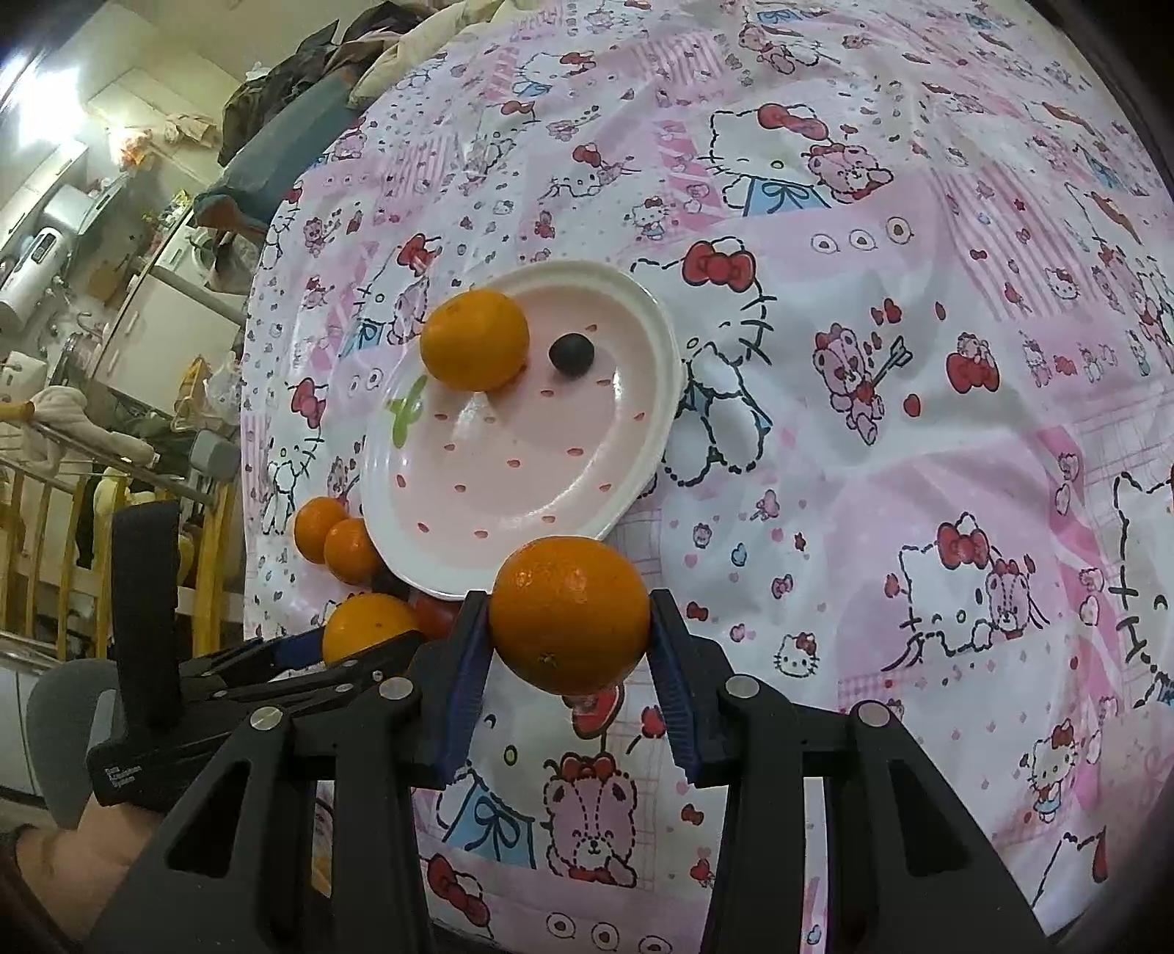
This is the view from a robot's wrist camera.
the orange at <569, 604> span across:
0.039m
depth to the orange at <569, 604>:
0.101m
